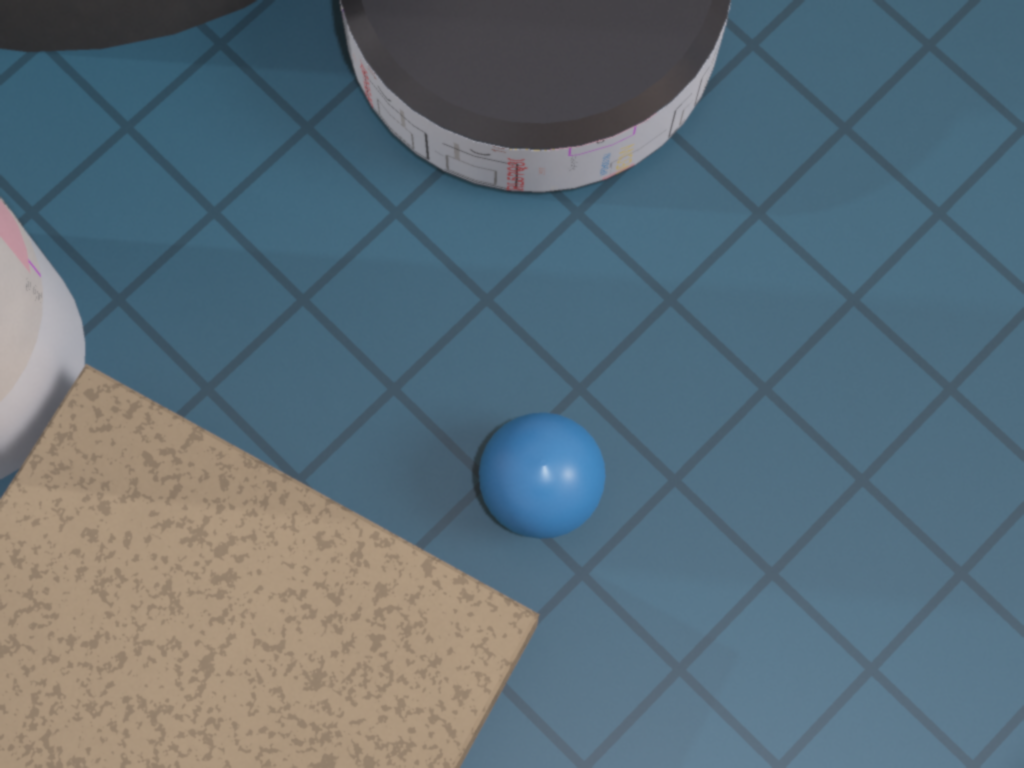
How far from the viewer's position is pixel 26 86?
1.392ft

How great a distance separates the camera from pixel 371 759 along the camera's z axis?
14.36 inches

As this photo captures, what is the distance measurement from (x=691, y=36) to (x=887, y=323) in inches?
3.06

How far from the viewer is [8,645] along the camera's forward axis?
369 mm

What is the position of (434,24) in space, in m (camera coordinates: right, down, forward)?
(-0.016, -0.075, 0.391)

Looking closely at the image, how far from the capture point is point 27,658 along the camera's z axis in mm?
369

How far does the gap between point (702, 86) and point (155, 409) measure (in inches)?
5.44

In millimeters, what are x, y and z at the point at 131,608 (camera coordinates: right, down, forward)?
(-76, 45, 371)

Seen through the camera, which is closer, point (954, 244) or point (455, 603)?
point (455, 603)

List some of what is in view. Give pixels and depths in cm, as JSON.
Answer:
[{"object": "ball", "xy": [542, 475], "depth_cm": 37.7}]

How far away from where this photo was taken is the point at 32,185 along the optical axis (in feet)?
1.374

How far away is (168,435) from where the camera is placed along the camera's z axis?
0.380 m

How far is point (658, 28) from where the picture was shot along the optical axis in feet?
1.285

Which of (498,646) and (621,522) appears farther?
(621,522)

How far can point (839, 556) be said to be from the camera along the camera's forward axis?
401 mm

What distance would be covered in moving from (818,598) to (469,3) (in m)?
0.146

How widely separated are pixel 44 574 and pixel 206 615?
3.4 cm

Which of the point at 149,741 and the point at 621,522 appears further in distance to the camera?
the point at 621,522
